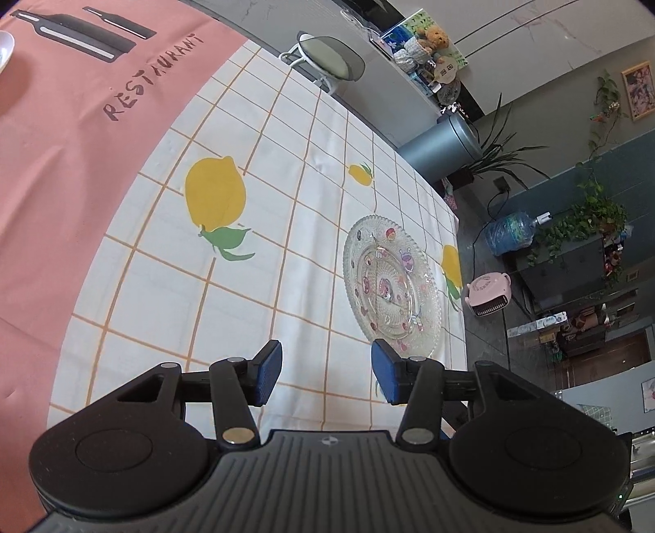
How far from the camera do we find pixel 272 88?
0.27 m

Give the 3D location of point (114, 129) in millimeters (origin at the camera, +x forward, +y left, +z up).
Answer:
(146, 139, 94)

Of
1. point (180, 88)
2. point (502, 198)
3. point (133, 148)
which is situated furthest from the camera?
point (502, 198)

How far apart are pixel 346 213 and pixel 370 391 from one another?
15.9cm

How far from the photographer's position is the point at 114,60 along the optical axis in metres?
0.15

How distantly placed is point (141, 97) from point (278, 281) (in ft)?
0.57

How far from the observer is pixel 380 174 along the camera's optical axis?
35.6 centimetres

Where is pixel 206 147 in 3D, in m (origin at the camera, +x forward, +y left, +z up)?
(0.194, 0.088, 0.091)

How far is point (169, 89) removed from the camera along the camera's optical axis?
18.3 centimetres

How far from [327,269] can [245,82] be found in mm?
199

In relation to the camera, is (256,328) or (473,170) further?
(473,170)

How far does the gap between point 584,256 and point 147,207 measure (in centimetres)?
280.9

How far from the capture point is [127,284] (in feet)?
0.44

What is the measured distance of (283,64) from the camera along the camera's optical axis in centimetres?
30.4

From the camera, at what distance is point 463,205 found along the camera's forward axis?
1849mm

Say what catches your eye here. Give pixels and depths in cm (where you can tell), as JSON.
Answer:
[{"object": "stool", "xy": [331, 61], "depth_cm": 88.0}, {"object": "white dish", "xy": [3, 49]}, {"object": "glass plate", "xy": [390, 287]}, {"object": "worktop", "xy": [254, 262], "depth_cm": 19.5}]

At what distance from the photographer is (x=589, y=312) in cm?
327.4

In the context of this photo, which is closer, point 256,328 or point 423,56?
point 256,328
